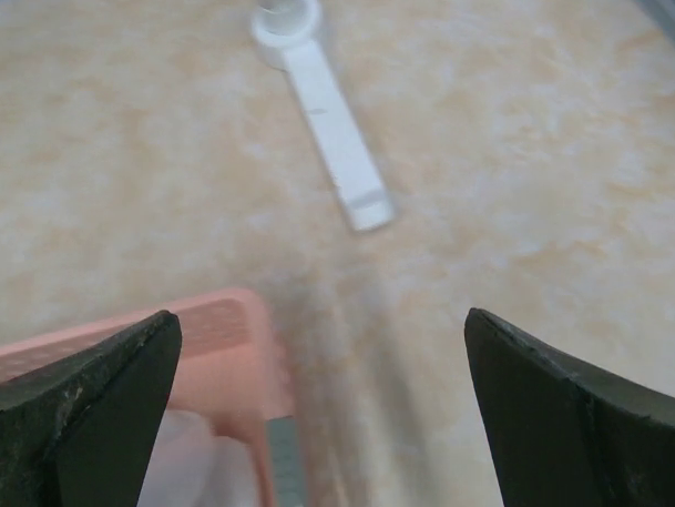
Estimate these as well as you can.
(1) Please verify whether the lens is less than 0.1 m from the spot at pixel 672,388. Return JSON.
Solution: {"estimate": false}
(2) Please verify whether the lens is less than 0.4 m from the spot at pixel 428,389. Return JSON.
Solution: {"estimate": true}
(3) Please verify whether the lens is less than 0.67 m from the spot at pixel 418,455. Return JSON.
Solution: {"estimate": true}
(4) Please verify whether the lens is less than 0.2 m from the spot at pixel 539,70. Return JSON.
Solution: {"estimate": false}
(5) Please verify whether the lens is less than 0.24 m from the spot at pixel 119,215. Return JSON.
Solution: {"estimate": false}
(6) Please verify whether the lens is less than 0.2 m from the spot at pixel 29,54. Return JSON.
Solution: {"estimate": false}
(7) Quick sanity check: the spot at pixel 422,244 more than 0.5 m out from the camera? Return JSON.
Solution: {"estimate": false}
